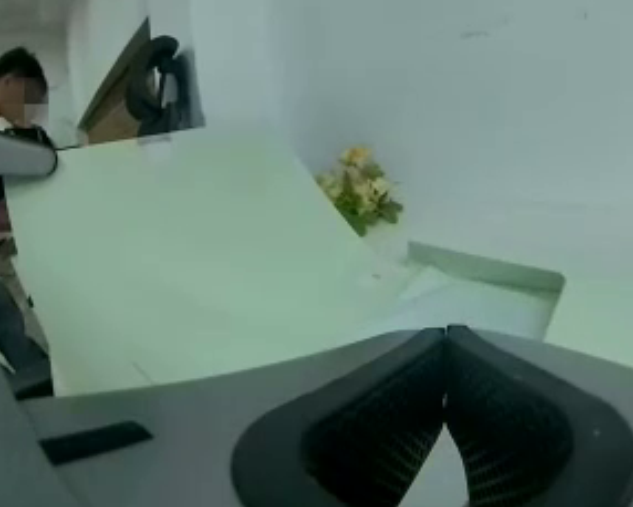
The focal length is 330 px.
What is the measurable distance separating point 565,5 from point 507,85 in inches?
5.69

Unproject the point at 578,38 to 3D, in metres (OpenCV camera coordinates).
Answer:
(0.324, -0.272, 0.279)

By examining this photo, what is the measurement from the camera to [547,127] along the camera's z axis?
1.215 ft

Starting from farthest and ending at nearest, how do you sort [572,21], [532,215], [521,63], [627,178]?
[532,215], [521,63], [627,178], [572,21]

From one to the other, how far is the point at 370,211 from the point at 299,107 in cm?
38.5

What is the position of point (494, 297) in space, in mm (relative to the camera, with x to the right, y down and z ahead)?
(148, 45, 266)

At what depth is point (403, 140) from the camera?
1.909 feet

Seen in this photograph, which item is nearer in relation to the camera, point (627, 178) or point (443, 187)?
point (627, 178)

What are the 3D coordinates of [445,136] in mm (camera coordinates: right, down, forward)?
(210, -194, 509)

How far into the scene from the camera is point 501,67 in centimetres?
38.2

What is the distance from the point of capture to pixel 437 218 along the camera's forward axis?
532 millimetres

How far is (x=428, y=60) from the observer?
0.470 m

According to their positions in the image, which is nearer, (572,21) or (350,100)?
(572,21)

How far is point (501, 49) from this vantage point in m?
0.369

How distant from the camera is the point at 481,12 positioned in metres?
0.364

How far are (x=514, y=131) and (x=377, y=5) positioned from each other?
0.347 metres

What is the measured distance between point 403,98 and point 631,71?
0.381 m

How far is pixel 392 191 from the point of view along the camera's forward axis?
65.7 centimetres

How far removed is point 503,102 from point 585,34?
159 mm

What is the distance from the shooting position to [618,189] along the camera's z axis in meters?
0.328

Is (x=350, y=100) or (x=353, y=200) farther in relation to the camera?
(x=350, y=100)

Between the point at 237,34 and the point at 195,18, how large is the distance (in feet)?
0.357

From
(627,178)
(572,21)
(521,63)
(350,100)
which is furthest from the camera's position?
(350,100)
